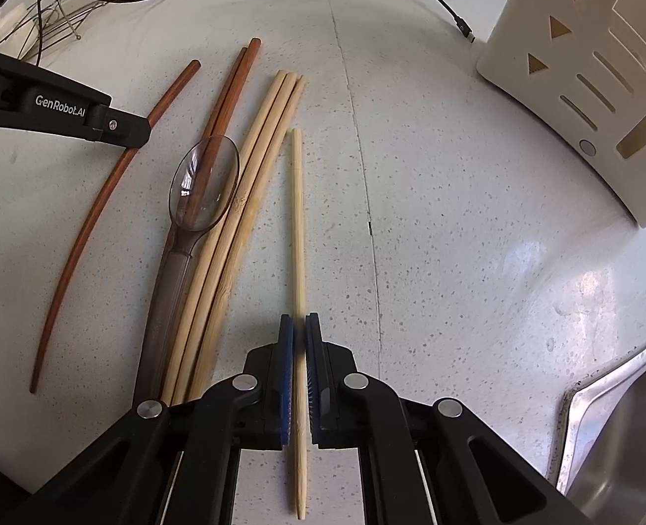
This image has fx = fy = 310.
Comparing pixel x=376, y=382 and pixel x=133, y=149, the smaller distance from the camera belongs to pixel x=376, y=382.
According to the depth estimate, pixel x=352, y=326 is 13.3 centimeters from the camera.
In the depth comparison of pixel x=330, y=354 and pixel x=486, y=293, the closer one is pixel x=330, y=354.
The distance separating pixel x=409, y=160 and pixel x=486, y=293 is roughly 8.2 centimeters.
